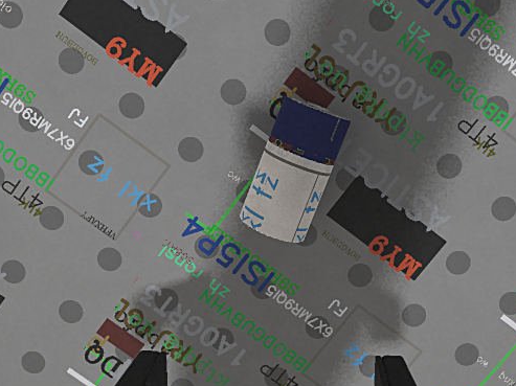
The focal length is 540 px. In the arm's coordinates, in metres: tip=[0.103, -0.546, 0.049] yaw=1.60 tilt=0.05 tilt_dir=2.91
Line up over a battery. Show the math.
Battery: at (293, 169)
Where the gripper would land: (281, 263)
Offset right in the image ≈ 0.006 m
Offset up in the image ≈ 0.055 m
Image right, in the arm's axes = (cos(yaw), sin(yaw)) = (cos(1.60), sin(1.60)) = (-0.029, 1.000)
Image up, in the arm's axes = (-sin(yaw), cos(yaw)) = (-1.000, -0.029)
Move = offset right · image right + offset up · image up = 0.006 · (-0.029, 1.000) + 0.055 · (-1.000, -0.029) = (-0.055, 0.004) m
Target = tip + move = (0.103, -0.546) + (-0.055, 0.004) = (0.048, -0.542) m
Distance to move = √((-0.055)² + 0.004²) = 0.055 m
Lined up before the move (within 0.02 m)? 0.055 ≥ 0.02, so no
